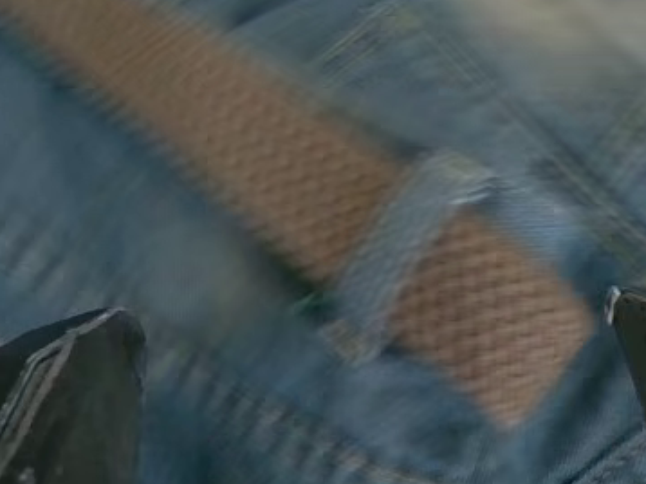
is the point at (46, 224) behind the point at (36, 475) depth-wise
yes
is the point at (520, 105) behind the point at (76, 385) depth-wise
yes
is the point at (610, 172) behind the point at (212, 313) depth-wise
yes
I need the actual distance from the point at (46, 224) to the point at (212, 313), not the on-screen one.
approx 4.2 centimeters
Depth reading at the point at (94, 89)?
Roughly 15.5 centimeters.
